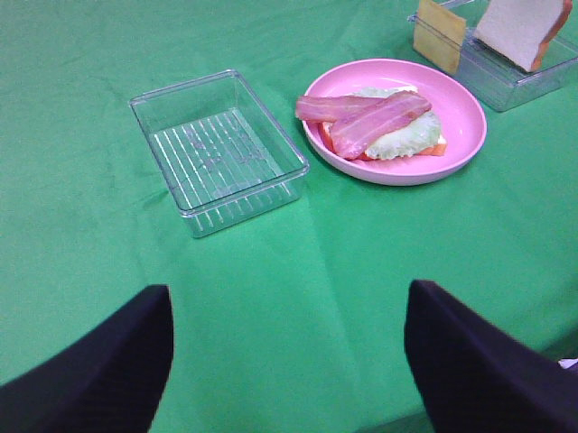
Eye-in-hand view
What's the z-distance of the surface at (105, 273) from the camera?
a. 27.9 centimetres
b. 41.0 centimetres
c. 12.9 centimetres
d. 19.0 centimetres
b.
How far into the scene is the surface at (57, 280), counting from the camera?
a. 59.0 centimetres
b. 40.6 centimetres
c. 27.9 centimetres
b.
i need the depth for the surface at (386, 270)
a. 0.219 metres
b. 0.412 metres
b.
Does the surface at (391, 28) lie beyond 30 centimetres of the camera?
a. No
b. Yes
b.
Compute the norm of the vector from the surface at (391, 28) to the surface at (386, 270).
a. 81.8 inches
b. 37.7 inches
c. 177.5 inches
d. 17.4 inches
d.
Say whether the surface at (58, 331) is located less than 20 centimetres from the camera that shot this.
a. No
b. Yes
a.
